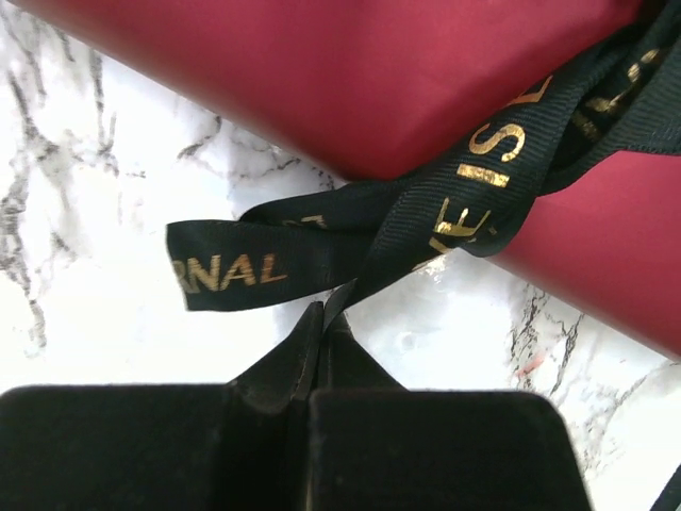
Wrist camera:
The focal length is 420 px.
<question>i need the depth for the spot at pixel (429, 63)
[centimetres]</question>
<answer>8.2 cm.</answer>
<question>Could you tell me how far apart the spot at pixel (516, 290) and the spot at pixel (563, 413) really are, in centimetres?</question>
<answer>6.8 cm.</answer>
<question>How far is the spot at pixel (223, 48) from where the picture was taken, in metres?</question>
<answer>0.083 m.</answer>
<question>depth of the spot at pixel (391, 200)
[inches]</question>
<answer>3.7 in.</answer>
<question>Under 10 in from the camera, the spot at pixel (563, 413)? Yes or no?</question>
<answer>Yes.</answer>
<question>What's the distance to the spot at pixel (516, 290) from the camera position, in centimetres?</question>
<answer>16.5 cm.</answer>
